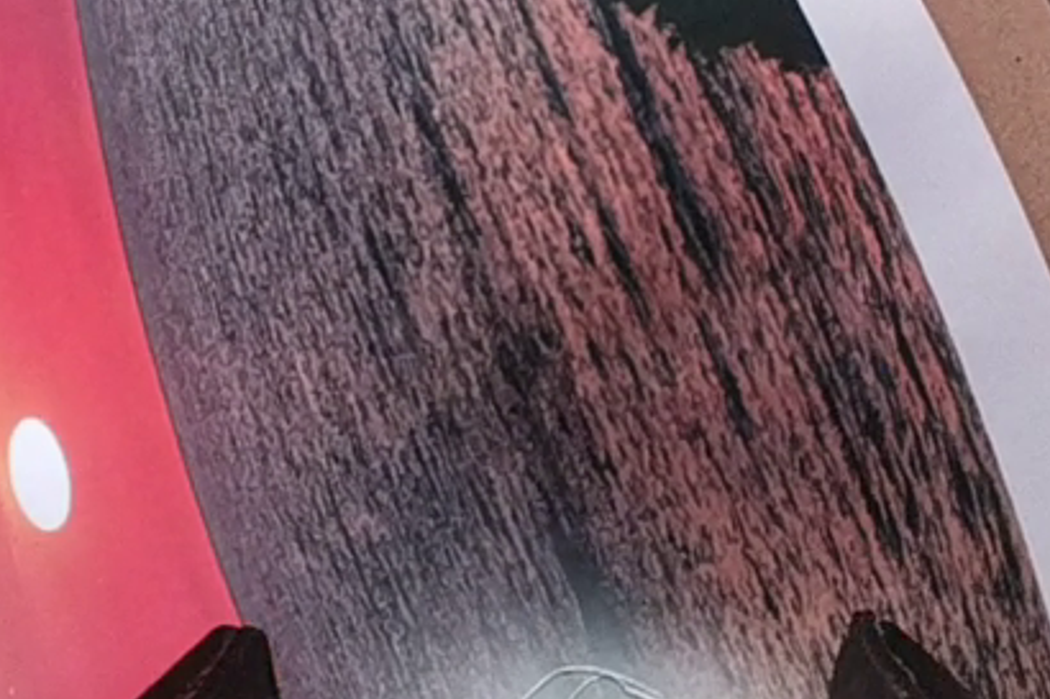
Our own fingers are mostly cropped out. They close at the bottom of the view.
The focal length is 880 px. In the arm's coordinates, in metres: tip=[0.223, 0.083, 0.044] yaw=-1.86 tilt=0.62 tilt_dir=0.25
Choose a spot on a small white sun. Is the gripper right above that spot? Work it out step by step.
Small white sun: pixel (37, 472)
Where the gripper would land: (629, 593)
Error right in the picture ≈ -0.141 m
Error up in the picture ≈ 0.003 m
Picture right, in the arm's axes = (cos(yaw), sin(yaw)) = (cos(-1.86), sin(-1.86)) = (-0.285, -0.958)
Picture up, in the arm's axes = (-sin(yaw), cos(yaw)) = (0.958, -0.285)
Move = error right × picture right + error up × picture up = -0.141 × (-0.285, -0.958) + 0.003 × (0.958, -0.285) = (0.043, 0.134) m
Target = tip + move = (0.223, 0.083) + (0.043, 0.134) = (0.266, 0.217) m
Distance to move = √(0.043² + 0.134²) = 0.141 m
Lined up (within 0.02 m)? 0.141 ≥ 0.02, so no
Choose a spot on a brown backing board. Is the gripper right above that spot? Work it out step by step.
Brown backing board: pixel (1000, 16)
Where the gripper would land: (629, 593)
Error right in the picture ≈ 0.056 m
Error up in the picture ≈ 0.083 m
Picture right, in the arm's axes = (cos(yaw), sin(yaw)) = (cos(-1.86), sin(-1.86)) = (-0.285, -0.958)
Picture up, in the arm's axes = (-sin(yaw), cos(yaw)) = (0.958, -0.285)
Move = error right × picture right + error up × picture up = 0.056 × (-0.285, -0.958) + 0.083 × (0.958, -0.285) = (0.064, -0.077) m
Target = tip + move = (0.223, 0.083) + (0.064, -0.077) = (0.287, 0.006) m
Distance to move = √(0.064² + (-0.077)²) = 0.100 m
Lined up (within 0.02 m)? 0.100 ≥ 0.02, so no
